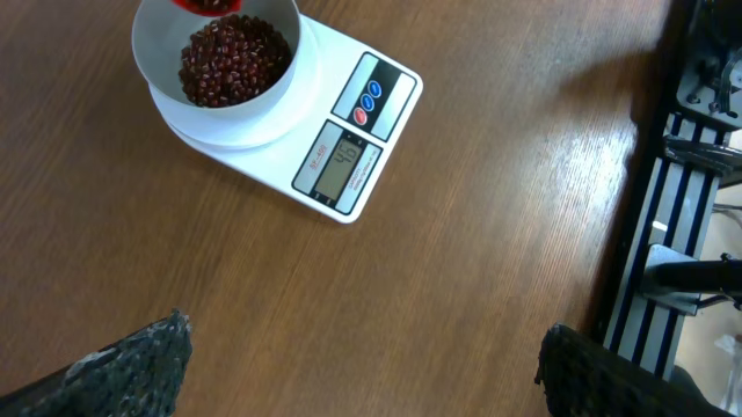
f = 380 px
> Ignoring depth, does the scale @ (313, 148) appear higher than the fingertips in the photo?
Yes
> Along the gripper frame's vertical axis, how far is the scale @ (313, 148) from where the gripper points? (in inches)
Down 0.9 inches
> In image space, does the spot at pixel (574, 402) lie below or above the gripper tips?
Below
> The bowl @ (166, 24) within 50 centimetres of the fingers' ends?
Yes
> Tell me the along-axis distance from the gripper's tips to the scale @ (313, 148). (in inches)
About 9.5 inches
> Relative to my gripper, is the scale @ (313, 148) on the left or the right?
Left
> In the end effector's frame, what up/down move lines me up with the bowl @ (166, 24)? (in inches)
Up 2.9 inches
